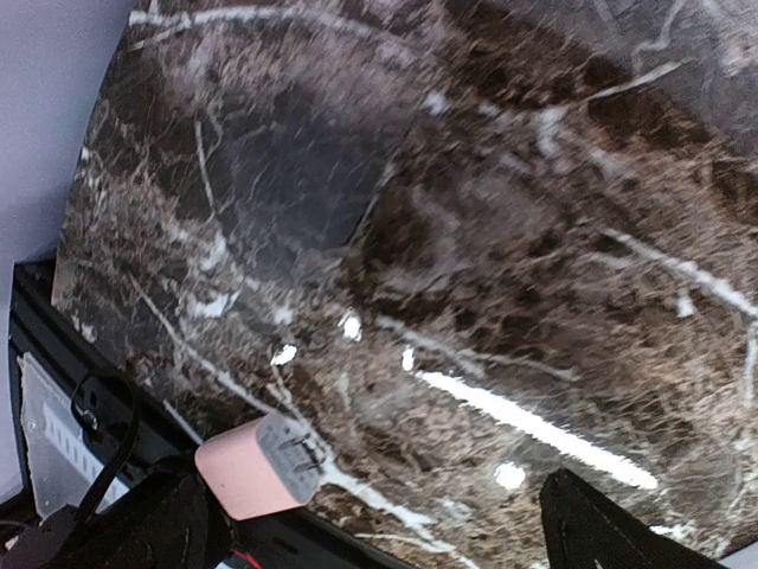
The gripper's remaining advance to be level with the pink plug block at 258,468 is 4.7 centimetres.
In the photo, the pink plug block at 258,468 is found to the left of the gripper.
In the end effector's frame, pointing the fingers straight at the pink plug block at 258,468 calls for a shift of 4.9 centimetres to the left and 4.5 centimetres down.
